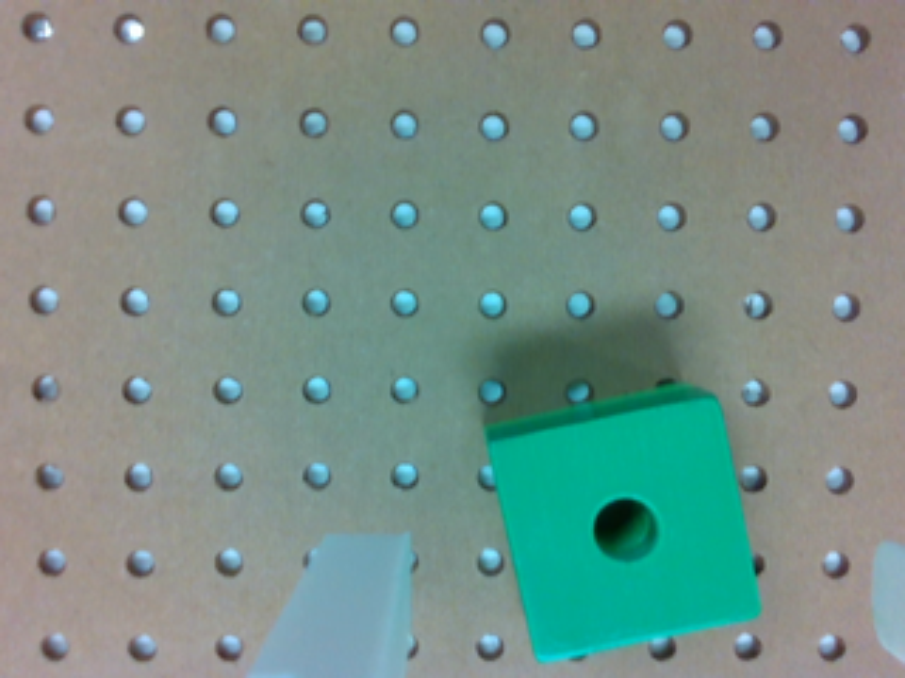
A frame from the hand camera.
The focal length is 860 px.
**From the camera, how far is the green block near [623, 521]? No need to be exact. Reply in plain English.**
Roughly 24 cm.

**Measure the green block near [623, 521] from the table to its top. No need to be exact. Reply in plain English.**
It's 3 cm tall.

